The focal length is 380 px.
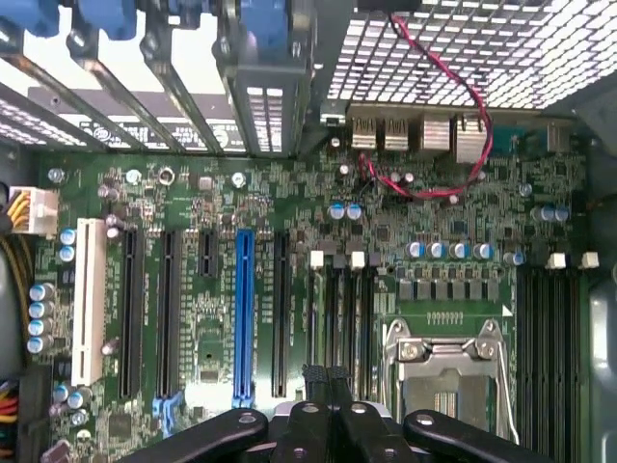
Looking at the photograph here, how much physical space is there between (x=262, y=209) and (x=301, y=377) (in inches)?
3.86

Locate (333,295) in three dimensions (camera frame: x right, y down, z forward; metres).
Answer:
(0.014, 0.034, 0.217)

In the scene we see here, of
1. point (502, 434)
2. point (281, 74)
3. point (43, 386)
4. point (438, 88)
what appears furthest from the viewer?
point (502, 434)

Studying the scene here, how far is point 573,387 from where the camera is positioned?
22.4 cm

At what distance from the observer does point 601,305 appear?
22.6cm

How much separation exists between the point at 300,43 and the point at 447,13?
47 mm

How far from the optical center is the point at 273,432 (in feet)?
0.307

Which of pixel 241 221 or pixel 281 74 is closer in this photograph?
pixel 281 74

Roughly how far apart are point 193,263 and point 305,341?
3.05 inches

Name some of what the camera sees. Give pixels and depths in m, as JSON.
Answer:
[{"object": "motherboard", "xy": [290, 242], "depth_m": 0.218}]

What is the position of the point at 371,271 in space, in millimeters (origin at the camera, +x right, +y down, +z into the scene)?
(35, 19, 206)

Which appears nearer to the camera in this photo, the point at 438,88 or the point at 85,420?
the point at 438,88

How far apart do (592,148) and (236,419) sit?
259 mm

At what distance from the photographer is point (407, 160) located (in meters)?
0.224

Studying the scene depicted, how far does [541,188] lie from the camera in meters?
0.231

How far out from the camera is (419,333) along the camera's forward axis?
22.1 cm

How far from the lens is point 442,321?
0.223 m

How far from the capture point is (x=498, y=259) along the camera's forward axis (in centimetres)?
22.7
